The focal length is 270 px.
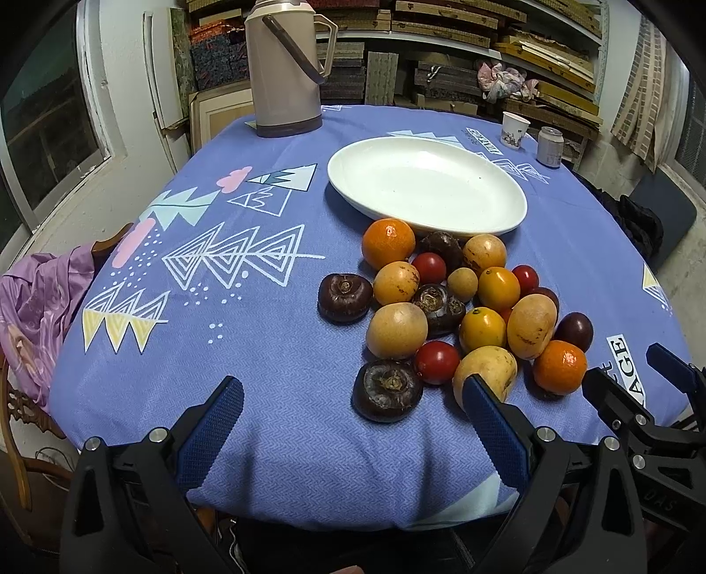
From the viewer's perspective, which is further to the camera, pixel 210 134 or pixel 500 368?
pixel 210 134

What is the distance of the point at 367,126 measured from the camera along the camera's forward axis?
0.517 metres

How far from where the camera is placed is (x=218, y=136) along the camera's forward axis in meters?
0.523

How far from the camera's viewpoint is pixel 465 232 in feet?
0.746

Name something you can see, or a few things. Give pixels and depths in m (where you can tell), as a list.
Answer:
- empty white oval plate (424,181): 0.344 m
- tall beige thermos (286,66)
- water chestnut (387,389)

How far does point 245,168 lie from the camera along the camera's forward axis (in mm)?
397

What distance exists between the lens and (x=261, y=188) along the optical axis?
1.146 ft

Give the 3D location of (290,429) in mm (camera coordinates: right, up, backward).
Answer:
(-41, -83, -159)

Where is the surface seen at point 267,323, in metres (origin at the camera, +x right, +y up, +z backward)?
(-0.070, -0.019, -0.211)

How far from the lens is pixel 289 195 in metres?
0.331

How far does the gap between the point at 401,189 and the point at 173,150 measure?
157.2 cm

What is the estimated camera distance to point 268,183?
1.169ft

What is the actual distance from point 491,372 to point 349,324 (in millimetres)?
112

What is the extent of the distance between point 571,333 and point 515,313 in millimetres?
74

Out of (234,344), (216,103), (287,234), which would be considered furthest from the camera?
(216,103)

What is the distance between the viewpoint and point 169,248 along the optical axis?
27.2 cm

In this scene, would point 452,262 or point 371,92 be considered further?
point 371,92

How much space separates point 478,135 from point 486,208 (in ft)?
1.289
